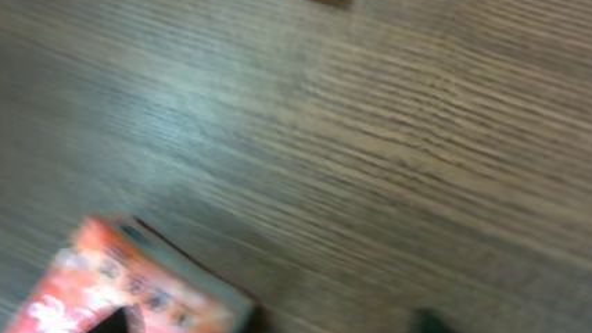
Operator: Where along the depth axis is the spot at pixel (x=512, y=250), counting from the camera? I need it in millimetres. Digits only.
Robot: 133
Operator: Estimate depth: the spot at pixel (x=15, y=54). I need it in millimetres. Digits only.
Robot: 166
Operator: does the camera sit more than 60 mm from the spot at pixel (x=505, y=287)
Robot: Yes
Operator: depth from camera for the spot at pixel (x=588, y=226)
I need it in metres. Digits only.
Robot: 0.131
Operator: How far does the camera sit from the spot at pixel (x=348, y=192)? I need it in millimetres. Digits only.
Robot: 141
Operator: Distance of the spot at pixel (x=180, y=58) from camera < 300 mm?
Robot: Yes
